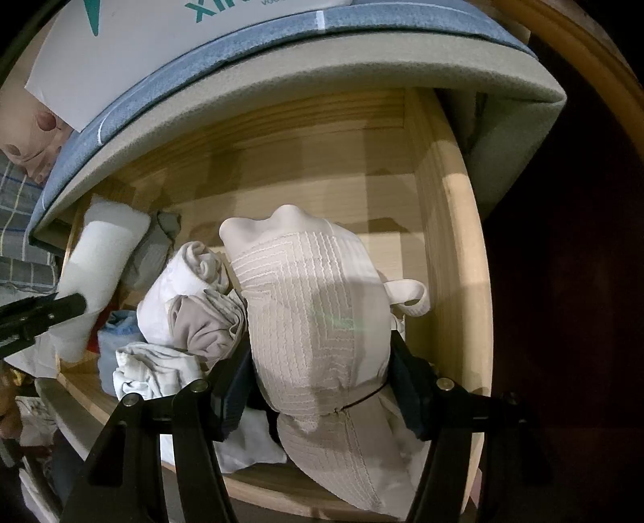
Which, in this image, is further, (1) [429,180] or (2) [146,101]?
(1) [429,180]

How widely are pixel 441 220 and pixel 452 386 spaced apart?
8.6 cm

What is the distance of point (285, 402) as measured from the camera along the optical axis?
0.086 metres

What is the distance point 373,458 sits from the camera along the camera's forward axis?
7.8 centimetres

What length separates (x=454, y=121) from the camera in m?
0.116

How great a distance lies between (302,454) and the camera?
0.273ft

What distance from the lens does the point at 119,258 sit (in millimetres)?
158

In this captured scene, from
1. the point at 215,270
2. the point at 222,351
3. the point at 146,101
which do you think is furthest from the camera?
the point at 215,270

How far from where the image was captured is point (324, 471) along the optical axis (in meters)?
0.079

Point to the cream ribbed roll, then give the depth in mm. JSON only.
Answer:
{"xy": [318, 322], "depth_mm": 86}

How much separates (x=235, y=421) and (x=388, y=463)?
6.4 cm

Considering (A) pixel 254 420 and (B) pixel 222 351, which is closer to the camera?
(A) pixel 254 420

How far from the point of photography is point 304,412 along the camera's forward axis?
0.279 feet

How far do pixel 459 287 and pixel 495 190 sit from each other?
7.3 cm

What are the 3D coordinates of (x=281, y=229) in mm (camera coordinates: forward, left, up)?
(95, 16, 17)

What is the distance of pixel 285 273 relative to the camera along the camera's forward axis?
0.091m

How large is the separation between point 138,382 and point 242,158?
0.735 ft

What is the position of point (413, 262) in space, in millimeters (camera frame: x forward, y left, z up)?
(171, -67, 7)
